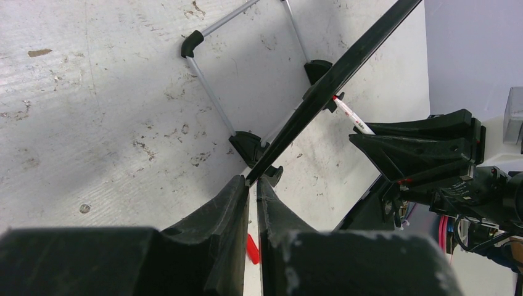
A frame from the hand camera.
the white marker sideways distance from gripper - right 12.9 centimetres
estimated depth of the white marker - 32.8 centimetres
